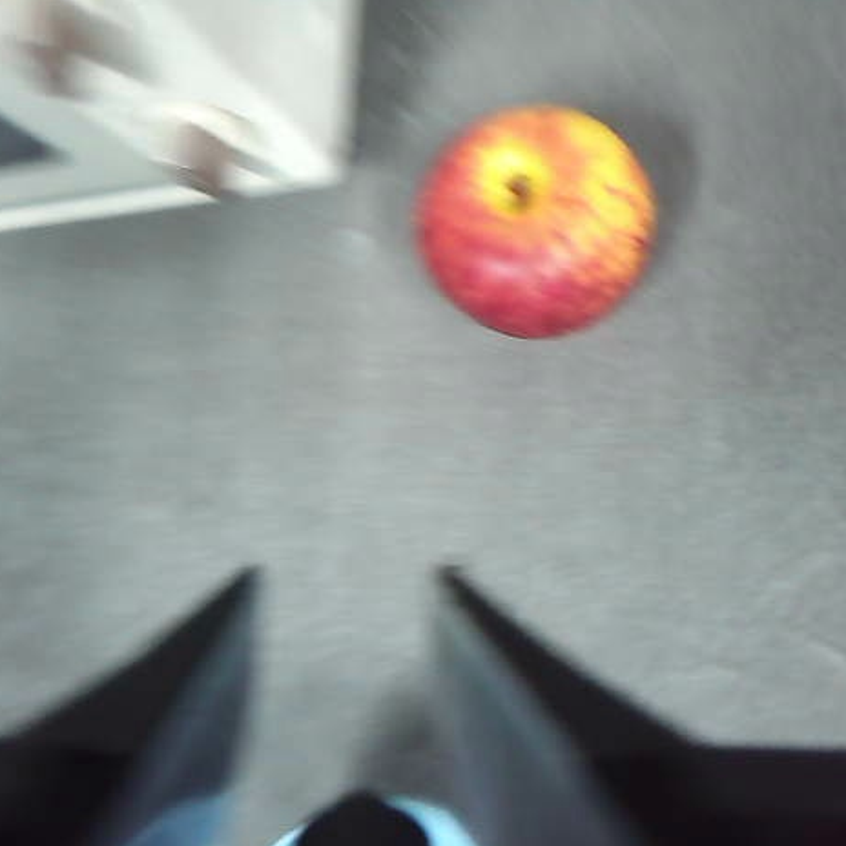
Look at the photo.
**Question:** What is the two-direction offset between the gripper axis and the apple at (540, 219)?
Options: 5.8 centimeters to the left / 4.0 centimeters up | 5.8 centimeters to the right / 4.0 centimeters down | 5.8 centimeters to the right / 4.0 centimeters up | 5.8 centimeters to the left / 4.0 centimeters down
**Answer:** 5.8 centimeters to the right / 4.0 centimeters up

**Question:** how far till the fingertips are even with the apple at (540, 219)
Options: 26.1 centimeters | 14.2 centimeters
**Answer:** 14.2 centimeters

